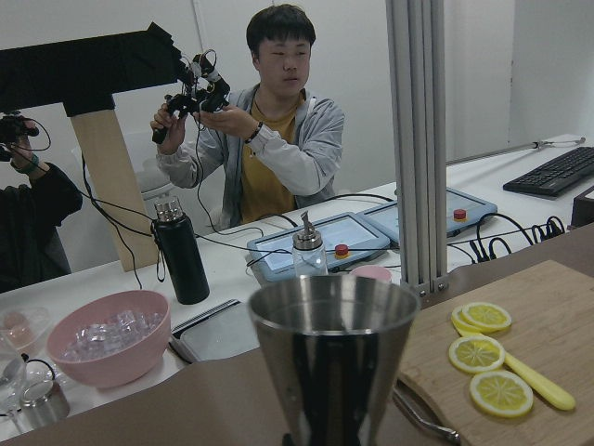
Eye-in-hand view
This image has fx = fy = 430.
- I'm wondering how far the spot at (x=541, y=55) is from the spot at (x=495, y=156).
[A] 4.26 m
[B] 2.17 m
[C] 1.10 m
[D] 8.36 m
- [C] 1.10 m
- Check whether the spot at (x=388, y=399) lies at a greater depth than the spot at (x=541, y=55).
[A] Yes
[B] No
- [B] No
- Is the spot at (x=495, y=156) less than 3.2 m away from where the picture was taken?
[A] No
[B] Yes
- [B] Yes
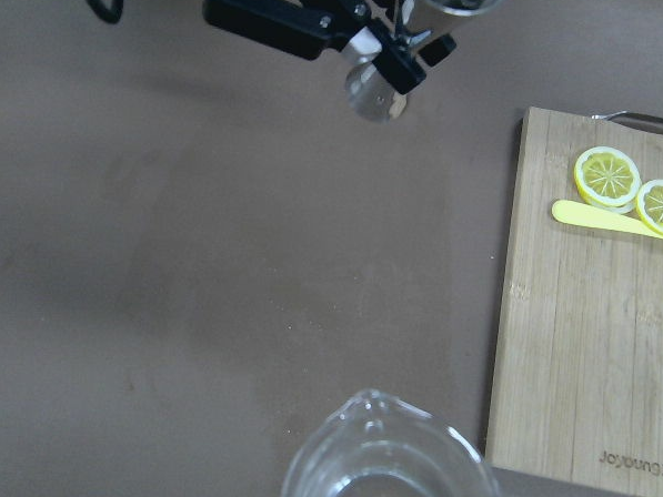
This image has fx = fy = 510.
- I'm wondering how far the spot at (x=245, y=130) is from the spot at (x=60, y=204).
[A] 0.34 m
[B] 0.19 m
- [B] 0.19 m
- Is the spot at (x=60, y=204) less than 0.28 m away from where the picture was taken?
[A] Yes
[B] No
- [B] No
